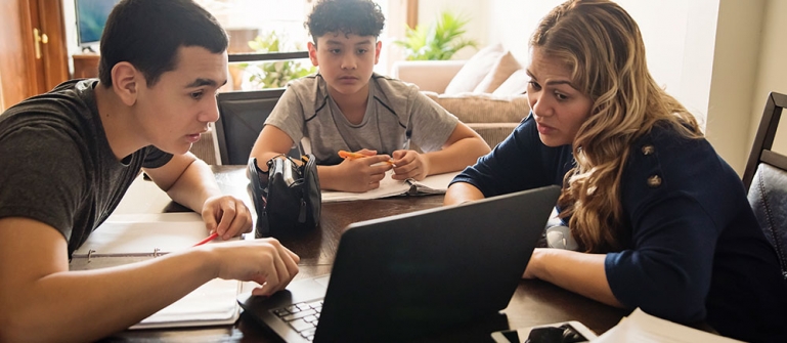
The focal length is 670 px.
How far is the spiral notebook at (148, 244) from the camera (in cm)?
114.3
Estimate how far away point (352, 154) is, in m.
1.67
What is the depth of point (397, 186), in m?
1.60
